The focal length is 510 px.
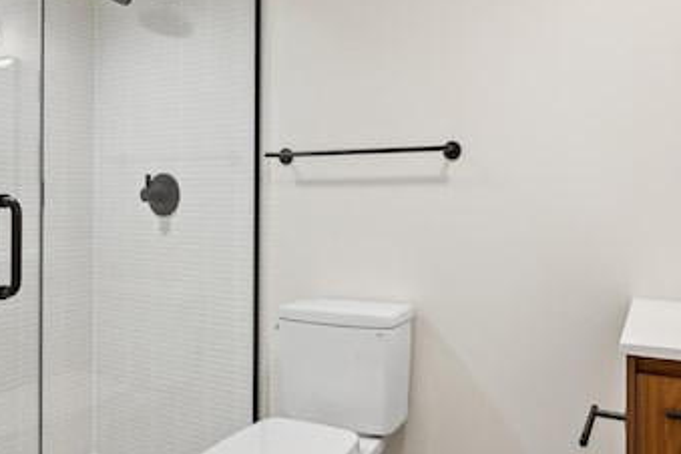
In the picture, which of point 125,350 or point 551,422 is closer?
point 551,422

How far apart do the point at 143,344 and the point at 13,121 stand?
87 centimetres

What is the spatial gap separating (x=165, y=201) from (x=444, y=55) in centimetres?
112

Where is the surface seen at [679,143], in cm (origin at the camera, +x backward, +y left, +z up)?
(-119, -89, 22)

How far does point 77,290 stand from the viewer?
6.41 feet

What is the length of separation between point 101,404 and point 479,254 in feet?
4.76

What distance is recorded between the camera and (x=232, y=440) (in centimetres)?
153

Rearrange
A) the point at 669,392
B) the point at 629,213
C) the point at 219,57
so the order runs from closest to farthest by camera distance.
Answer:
the point at 669,392 < the point at 629,213 < the point at 219,57

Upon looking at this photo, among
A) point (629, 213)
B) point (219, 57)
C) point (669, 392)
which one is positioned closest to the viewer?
point (669, 392)

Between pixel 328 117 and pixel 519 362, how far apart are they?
3.37 ft

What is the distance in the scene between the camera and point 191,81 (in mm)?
1982

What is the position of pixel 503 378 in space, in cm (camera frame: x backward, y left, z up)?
(-151, -50, -45)

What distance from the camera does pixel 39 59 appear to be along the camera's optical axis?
168 cm

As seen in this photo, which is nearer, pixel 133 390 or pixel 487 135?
pixel 487 135

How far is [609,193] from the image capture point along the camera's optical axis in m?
1.30

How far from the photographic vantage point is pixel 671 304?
3.93 ft

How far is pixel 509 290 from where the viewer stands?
1.48 meters

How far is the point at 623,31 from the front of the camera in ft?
4.10

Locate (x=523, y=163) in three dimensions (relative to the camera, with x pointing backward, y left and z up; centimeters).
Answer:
(-143, -55, 19)

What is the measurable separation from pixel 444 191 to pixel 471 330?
0.44m

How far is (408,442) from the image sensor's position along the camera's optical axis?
1.71m

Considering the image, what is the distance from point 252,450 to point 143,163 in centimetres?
106
